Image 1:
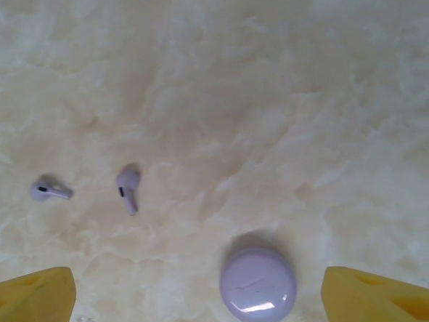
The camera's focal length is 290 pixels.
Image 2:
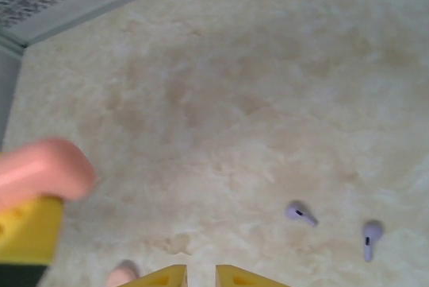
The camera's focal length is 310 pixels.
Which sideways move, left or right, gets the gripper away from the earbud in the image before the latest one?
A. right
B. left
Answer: A
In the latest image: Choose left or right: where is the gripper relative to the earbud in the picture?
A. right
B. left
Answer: B
